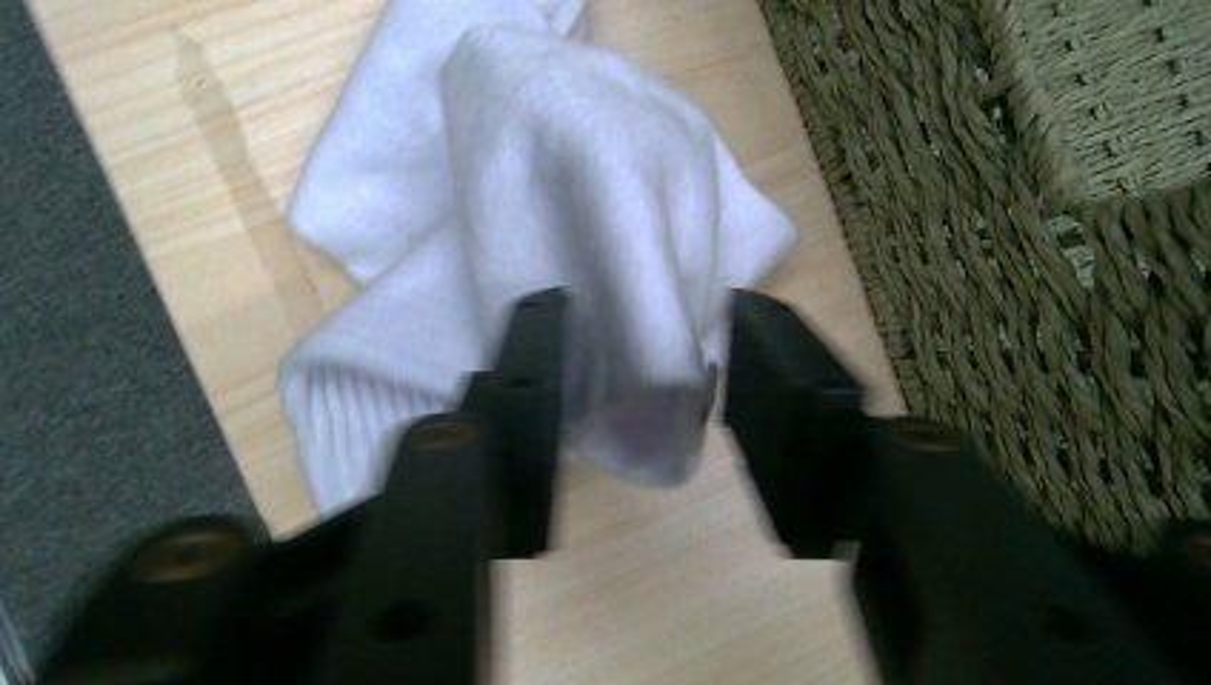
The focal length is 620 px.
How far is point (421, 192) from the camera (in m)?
0.154
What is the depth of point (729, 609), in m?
0.177
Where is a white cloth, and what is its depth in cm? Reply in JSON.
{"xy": [518, 172], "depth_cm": 11.1}
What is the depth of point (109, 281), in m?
0.744
